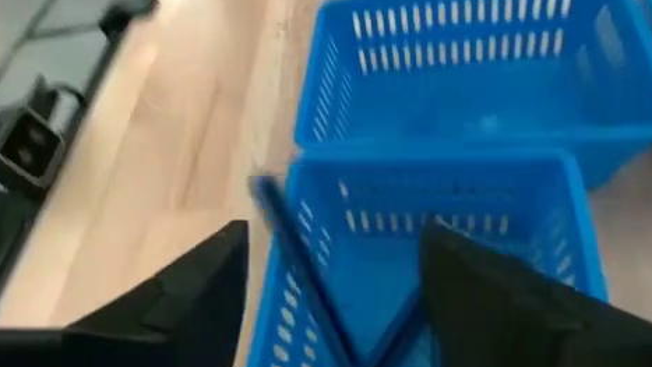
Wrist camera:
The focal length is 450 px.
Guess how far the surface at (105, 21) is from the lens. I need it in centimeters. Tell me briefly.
Approximately 41.0 cm.
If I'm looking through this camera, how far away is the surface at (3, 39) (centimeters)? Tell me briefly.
Maybe 215.1 cm.
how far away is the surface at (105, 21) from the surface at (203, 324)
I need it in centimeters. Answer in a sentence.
I'd say 43.2 cm.
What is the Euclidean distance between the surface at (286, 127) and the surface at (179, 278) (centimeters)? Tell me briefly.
Just about 22.4 cm.
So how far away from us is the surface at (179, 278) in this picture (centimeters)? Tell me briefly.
7.2 cm, roughly.
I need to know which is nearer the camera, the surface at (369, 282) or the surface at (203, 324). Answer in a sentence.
That's the surface at (203, 324).
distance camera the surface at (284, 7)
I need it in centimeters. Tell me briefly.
About 36.4 cm from the camera.
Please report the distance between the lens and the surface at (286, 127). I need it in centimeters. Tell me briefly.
Roughly 29.0 cm.
